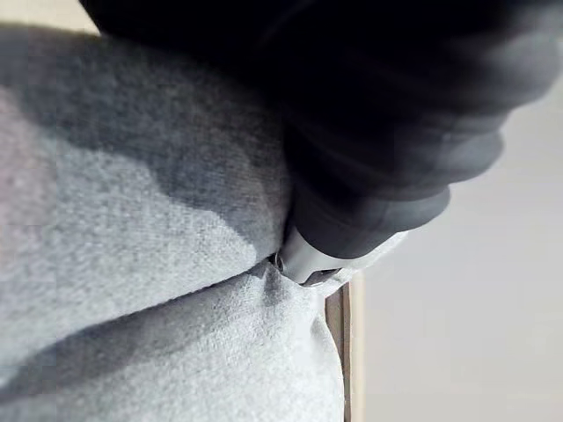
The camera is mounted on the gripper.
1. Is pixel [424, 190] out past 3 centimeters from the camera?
Yes
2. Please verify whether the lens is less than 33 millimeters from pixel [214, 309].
No
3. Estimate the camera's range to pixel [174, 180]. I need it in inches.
About 2.4 inches
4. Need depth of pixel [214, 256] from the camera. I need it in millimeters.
About 63 millimeters
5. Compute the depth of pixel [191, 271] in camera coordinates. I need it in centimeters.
About 6.4 centimeters
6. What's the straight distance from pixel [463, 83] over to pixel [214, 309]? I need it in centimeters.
About 7.3 centimeters
